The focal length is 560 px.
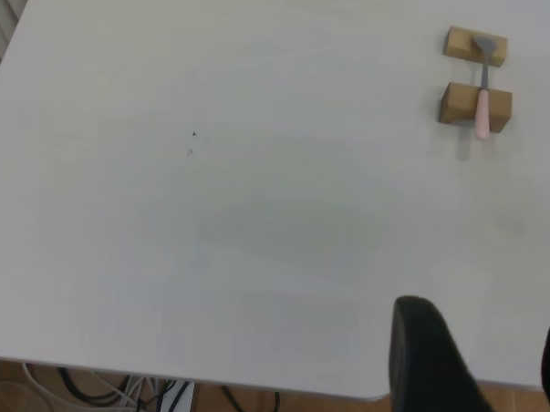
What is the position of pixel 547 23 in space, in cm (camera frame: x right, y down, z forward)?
(30.2, -20.3, 62.4)

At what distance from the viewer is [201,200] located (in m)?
0.518

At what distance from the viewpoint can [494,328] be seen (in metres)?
0.469

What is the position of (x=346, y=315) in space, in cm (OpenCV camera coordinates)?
(6.0, 9.3, 47.2)

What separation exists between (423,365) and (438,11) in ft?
2.000

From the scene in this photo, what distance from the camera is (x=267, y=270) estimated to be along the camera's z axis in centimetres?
48.8

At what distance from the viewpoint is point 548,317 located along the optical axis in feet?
1.557

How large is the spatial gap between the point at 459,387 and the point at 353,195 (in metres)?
0.440

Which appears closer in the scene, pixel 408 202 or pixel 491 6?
pixel 408 202

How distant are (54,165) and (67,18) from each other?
7.31 inches

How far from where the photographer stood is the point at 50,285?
0.479 meters

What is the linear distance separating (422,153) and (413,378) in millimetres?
479

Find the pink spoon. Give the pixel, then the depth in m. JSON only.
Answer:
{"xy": [482, 118], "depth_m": 0.518}

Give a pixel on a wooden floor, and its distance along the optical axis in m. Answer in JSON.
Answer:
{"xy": [36, 405], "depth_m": 1.312}

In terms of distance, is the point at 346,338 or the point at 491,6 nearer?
the point at 346,338

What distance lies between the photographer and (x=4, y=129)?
0.550 meters

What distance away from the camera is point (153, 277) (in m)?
0.484

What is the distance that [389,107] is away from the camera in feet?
1.869
